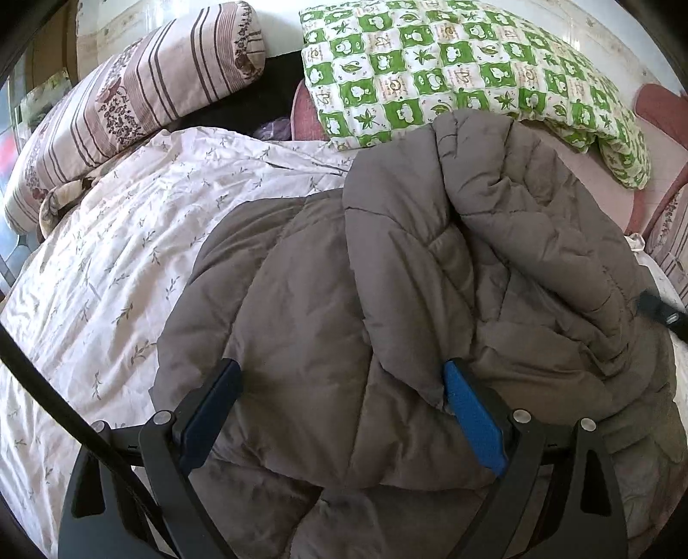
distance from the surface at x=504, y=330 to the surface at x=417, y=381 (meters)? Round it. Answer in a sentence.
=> The real-world distance between the surface at x=504, y=330 and the surface at x=417, y=381 is approximately 0.05m.
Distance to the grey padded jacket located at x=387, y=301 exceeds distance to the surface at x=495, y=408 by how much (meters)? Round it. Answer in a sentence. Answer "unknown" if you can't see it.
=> In this image, the grey padded jacket located at x=387, y=301 is behind the surface at x=495, y=408 by roughly 0.03m.
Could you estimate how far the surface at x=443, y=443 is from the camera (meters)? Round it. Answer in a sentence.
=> Seen from the camera, the surface at x=443, y=443 lies at a depth of 0.08m.
